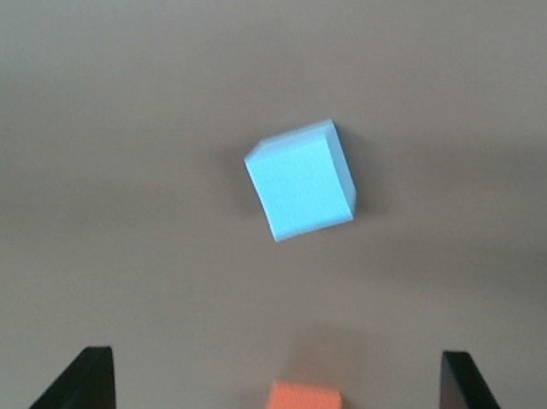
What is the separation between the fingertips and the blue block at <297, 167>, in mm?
About 222 mm.

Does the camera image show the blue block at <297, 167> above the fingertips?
Yes.

